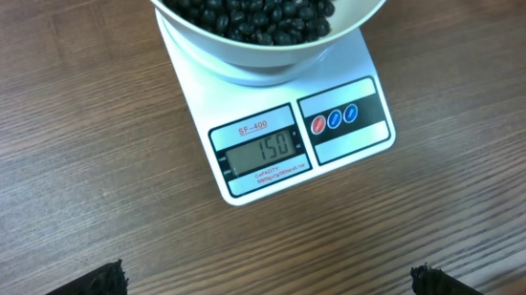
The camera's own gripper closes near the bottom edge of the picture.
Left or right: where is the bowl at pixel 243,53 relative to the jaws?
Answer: For alignment with the bowl at pixel 243,53, the direction of travel is left.
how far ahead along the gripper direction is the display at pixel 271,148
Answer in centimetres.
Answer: The display at pixel 271,148 lies ahead of the gripper tips, along the gripper axis, by 15.3 centimetres.
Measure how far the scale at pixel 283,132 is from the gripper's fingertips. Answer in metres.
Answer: Straight-line range from the fingertips to the scale at pixel 283,132: 0.160 metres.
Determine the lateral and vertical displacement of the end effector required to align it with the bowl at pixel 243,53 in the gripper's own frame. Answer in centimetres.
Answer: The alignment correction needed for the bowl at pixel 243,53 in the gripper frame is 1.8 centimetres to the left and 5.6 centimetres up.
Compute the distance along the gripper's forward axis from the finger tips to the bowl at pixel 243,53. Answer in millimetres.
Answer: Only counting the approach direction, the bowl at pixel 243,53 is forward of the fingertip plane by 110 millimetres.
